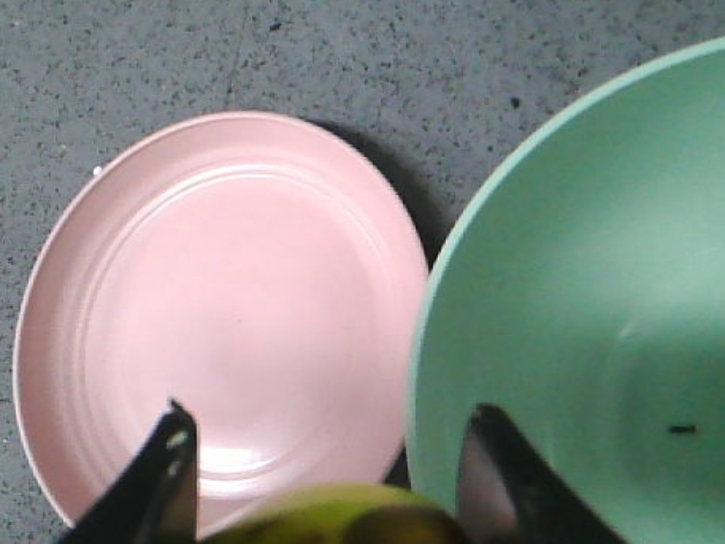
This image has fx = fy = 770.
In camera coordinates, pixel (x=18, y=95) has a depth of 42.1 cm.
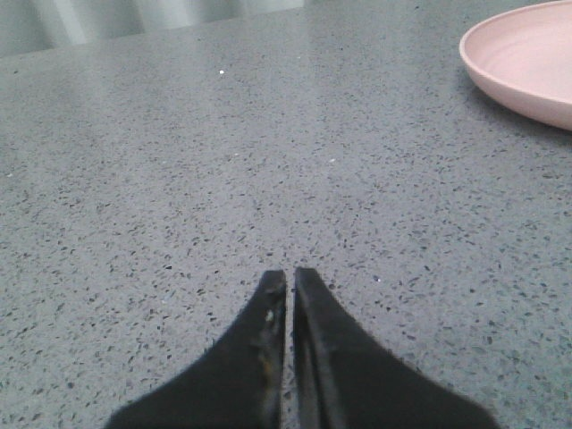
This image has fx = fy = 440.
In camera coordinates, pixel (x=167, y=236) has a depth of 21.6 cm.
